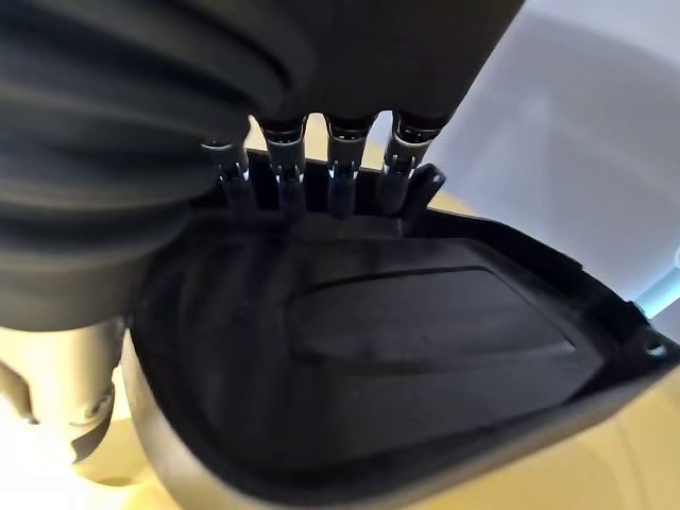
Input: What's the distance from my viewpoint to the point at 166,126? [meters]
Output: From the lens, the point at 166,126 is about 0.058 m away.
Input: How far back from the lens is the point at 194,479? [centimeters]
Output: The distance from the camera to the point at 194,479 is 7.9 cm.
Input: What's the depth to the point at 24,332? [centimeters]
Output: The estimated depth of the point at 24,332 from the camera is 8.1 cm.
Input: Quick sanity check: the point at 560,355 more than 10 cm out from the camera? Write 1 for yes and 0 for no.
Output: 1
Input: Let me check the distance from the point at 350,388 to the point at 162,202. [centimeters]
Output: Taking depth into account, the point at 350,388 and the point at 162,202 are 7.6 cm apart.
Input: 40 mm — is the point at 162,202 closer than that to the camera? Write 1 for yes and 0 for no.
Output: 0
